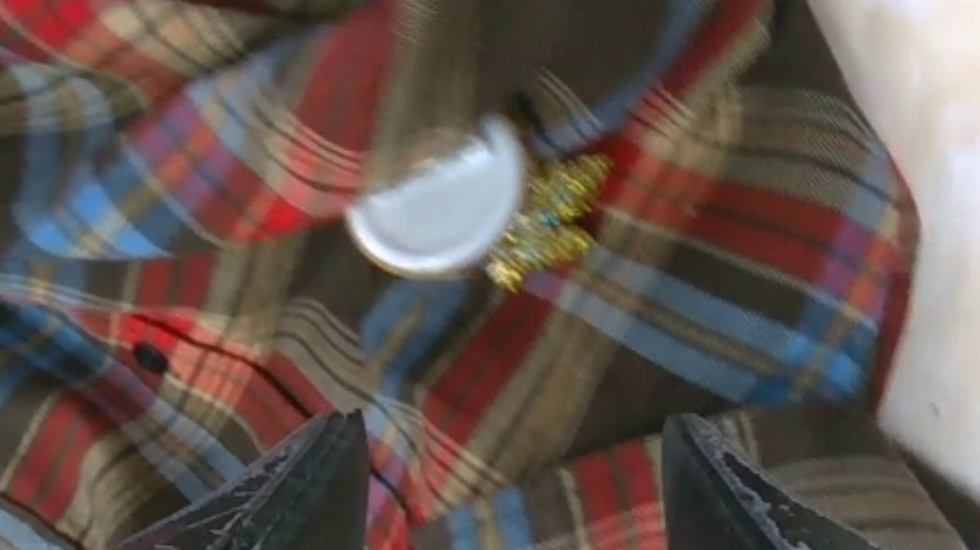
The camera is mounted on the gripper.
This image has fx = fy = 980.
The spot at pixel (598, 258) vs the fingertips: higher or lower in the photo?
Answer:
Higher.
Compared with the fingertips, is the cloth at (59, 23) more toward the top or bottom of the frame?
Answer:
Top.
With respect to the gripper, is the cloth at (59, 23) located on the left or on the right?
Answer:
Left.
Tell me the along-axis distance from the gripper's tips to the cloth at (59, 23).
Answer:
Around 11.7 centimeters.
